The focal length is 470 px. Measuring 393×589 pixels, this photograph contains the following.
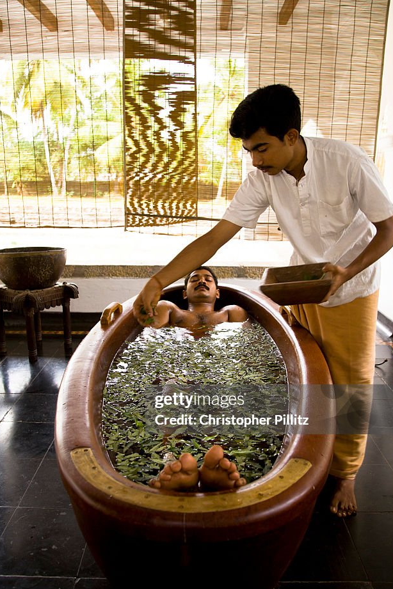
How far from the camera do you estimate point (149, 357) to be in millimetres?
2234

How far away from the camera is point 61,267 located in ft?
11.2

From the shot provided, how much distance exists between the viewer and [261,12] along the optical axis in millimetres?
3883

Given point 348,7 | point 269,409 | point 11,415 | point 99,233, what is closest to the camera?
point 269,409

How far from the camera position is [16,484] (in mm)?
1998

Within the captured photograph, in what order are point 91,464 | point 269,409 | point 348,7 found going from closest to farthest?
1. point 91,464
2. point 269,409
3. point 348,7

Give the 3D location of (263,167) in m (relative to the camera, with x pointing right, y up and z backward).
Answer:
(0.25, 0.47, -1.73)

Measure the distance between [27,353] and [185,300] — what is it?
1.39m

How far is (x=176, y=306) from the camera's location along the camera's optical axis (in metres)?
2.86

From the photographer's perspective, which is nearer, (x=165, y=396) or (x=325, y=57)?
(x=165, y=396)

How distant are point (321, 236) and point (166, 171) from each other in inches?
97.7

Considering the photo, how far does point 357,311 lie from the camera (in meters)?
1.87

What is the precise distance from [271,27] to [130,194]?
1.81 meters

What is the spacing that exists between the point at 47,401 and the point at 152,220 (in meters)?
2.00

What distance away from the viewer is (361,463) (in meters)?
2.07

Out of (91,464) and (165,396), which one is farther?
(165,396)

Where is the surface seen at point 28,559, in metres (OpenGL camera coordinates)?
(-0.58, -0.91, -1.58)

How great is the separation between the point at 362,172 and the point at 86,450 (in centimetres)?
131

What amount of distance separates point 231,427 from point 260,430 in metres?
0.11

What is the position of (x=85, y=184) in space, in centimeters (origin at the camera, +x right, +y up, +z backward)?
(-101, 100, -426)

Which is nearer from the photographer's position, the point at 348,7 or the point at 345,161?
the point at 345,161

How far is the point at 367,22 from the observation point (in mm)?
3854

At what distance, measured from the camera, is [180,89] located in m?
3.91
